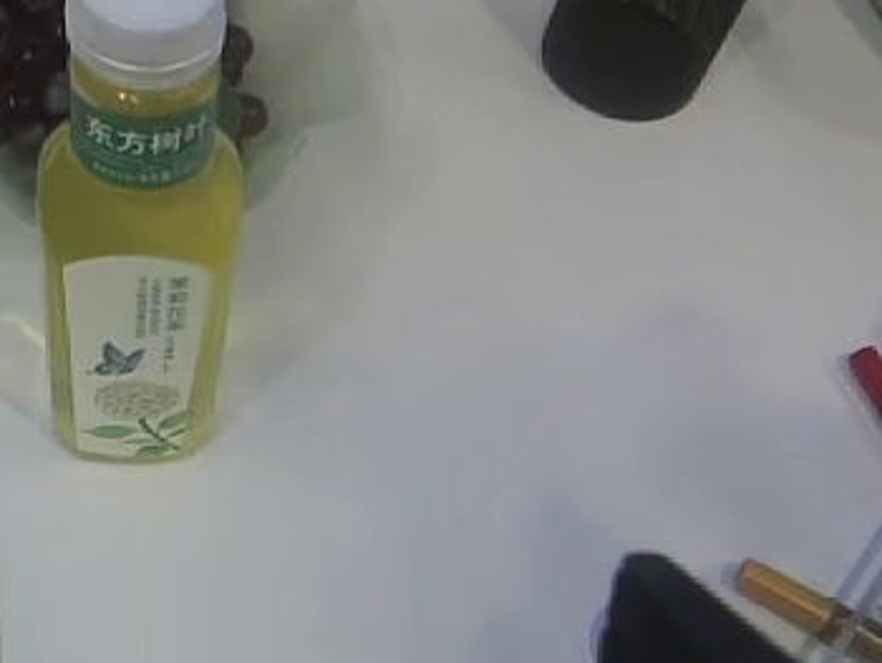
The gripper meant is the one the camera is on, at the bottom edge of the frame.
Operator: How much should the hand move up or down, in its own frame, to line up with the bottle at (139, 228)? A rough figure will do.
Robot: Down by 3 centimetres.
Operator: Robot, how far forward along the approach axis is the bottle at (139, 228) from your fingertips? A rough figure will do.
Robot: 24 centimetres.
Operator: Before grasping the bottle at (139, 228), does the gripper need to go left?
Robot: Yes.
